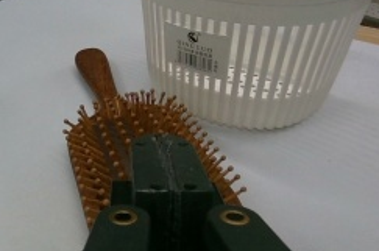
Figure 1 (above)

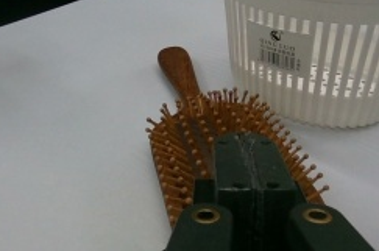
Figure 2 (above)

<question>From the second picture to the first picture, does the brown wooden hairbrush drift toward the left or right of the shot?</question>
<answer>left</answer>
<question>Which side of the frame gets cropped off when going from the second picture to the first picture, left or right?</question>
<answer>left</answer>
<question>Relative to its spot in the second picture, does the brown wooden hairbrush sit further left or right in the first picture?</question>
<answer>left</answer>
